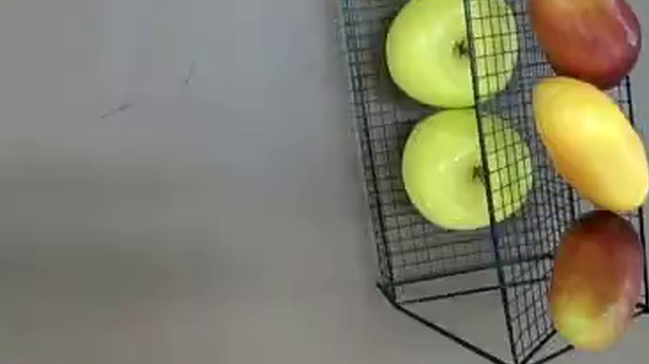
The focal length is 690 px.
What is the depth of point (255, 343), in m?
0.677
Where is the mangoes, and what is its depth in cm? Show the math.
Pixel: (591, 142)
Edges: (543, 78), (637, 207)
Size in pixels = √((637 - 543)² + (207 - 78)²) = 160 px
True size ≈ 11.4 cm
Depth = focal length × true size / size in pixels = 690 × 11.4 / 160 = 49.2 cm
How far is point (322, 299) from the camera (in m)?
0.679
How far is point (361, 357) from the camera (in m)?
0.686
